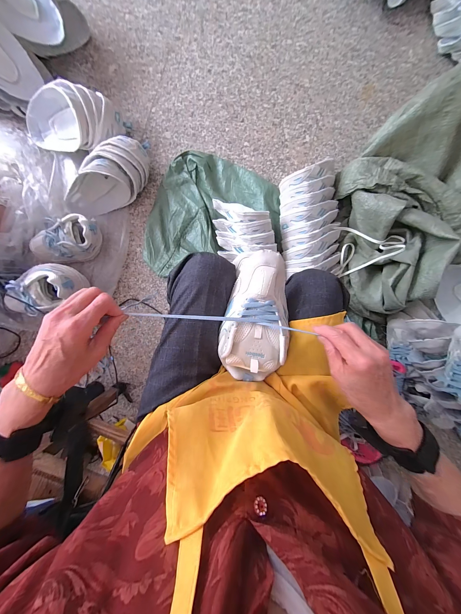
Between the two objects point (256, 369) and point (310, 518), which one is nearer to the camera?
point (310, 518)

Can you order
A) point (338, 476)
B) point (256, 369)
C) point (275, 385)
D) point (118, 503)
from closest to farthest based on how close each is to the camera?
1. point (118, 503)
2. point (338, 476)
3. point (256, 369)
4. point (275, 385)

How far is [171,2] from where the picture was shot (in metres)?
0.773

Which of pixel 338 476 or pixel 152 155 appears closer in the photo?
pixel 338 476

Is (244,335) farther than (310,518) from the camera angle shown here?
Yes

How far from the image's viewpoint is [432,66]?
75.3cm

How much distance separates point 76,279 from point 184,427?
2.076 feet

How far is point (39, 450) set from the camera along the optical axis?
1.447ft

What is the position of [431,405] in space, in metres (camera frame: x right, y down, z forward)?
(0.694, 0.341, 0.724)

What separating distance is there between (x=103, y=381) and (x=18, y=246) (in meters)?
0.563

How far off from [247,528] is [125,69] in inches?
51.32

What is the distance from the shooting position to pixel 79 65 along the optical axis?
0.781 meters

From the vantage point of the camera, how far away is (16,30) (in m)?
0.646

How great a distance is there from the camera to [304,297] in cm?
37.2

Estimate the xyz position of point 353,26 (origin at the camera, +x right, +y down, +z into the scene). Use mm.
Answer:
(449, -1024, 763)

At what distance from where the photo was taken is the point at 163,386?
37.1cm

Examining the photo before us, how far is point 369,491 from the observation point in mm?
230

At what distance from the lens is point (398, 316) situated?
0.743 m

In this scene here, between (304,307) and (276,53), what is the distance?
3.340 ft

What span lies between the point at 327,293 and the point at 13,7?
1.209 meters

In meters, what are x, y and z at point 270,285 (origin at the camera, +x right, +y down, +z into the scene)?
(0.066, -0.036, 0.345)

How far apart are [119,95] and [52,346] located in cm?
102.0

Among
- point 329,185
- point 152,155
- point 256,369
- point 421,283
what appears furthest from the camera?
point 152,155
